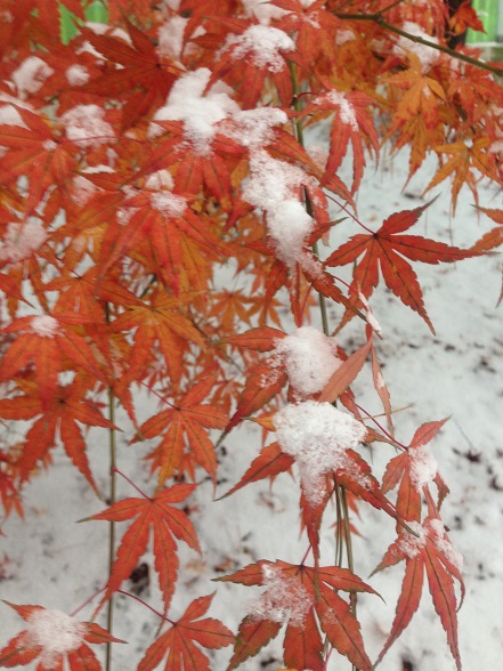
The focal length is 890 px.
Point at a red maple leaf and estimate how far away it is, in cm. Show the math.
Position in the image: (394, 259)
Edge pixels: (327, 265), (479, 252)
Size in the image = √((479 - 327)² + (265 - 252)²) = 153 px
True size ≈ 5.8 cm
Depth = focal length × true size / size in the image = 890 × 5.8 / 153 = 33.7 cm
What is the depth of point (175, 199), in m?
0.330
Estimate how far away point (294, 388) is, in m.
0.301
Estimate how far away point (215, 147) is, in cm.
33.2
